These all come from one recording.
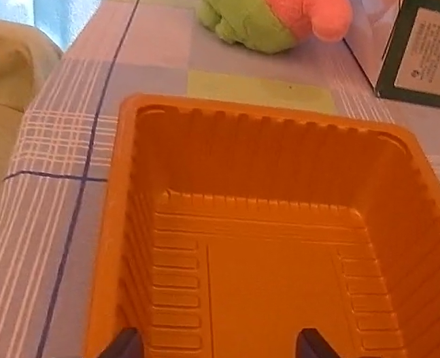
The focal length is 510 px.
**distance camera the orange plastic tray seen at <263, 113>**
Roughly 0.351 metres from the viewpoint.

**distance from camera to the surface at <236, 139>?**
0.356 metres.

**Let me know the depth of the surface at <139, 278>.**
Somewhere near 0.267 metres.

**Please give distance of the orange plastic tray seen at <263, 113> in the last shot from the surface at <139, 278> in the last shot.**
My estimate is 0.150 metres.

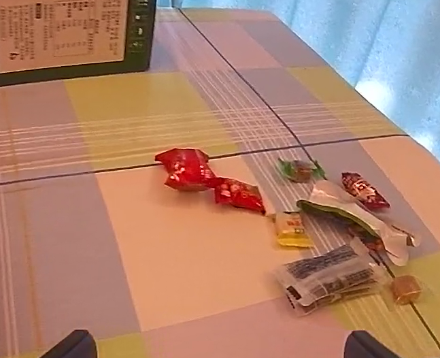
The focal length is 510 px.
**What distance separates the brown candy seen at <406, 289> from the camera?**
Looks like 0.395 metres.

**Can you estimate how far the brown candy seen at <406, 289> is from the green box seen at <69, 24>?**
I get 0.448 metres.

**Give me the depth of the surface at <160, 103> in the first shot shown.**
0.341 metres, roughly.

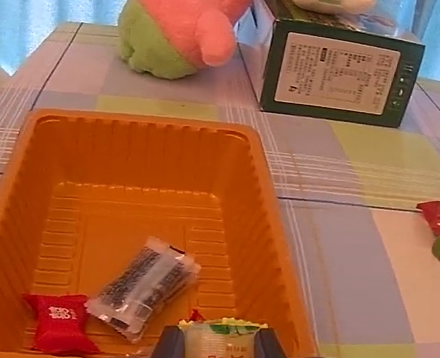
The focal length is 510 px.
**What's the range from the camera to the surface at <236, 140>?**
It's 0.476 metres away.

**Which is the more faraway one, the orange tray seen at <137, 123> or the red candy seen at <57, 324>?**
It would be the orange tray.

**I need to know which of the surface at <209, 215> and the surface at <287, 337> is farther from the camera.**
That would be the surface at <209, 215>.

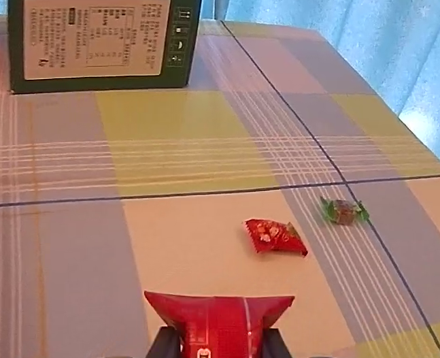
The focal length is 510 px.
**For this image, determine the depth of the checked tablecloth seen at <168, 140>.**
The depth is 0.505 metres.

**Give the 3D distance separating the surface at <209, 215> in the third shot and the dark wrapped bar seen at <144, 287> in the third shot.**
Somewhere around 0.131 metres.

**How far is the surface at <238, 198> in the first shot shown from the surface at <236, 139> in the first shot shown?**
approx 0.047 metres

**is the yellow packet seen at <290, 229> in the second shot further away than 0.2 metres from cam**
yes

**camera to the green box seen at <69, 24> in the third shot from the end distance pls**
Depth: 0.544 metres.

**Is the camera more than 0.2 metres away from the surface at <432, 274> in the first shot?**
yes

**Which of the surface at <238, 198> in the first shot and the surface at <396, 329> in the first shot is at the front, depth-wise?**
The nearer one is the surface at <396, 329> in the first shot.

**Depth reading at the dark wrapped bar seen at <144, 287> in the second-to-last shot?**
0.358 metres or so.

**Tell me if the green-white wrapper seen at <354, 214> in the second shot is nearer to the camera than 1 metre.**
yes

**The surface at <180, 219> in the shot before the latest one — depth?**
About 0.463 metres.

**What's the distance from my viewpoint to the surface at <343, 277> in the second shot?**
Looks like 0.382 metres.

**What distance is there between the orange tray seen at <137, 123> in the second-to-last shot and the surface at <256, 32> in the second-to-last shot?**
roughly 0.330 metres

